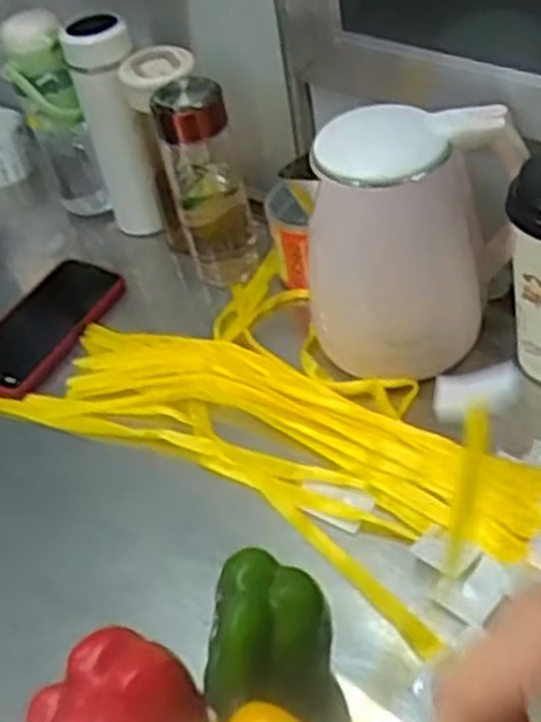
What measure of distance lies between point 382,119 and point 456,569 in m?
0.334

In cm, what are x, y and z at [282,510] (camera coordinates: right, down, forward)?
(1.1, 10.8, 70.8)

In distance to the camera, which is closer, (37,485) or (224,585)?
(224,585)

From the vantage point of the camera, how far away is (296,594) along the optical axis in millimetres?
550

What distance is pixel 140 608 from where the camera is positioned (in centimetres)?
67.1

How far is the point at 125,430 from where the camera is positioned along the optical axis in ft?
2.560

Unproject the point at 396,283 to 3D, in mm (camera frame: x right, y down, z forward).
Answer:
(110, -67, 790)

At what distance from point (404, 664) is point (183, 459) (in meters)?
0.233

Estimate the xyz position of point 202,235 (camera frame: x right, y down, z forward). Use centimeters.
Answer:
(-6.4, -12.0, 86.4)

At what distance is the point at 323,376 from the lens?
0.785m

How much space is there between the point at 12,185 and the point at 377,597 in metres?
0.650

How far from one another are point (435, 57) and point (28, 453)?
18.00 inches

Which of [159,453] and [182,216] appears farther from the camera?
[182,216]

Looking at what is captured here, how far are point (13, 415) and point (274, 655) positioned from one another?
368 mm

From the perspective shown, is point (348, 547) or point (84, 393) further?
point (84, 393)

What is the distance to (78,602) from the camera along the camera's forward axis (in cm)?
68.0

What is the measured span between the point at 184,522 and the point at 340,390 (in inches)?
6.27

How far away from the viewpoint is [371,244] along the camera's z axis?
2.532 ft

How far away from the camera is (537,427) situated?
0.777 meters

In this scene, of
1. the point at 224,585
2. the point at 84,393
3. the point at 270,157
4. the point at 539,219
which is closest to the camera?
the point at 224,585

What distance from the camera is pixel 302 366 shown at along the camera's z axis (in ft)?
2.607

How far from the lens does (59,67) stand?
0.867 meters

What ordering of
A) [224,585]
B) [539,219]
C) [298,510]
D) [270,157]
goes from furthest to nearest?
[270,157] → [298,510] → [539,219] → [224,585]
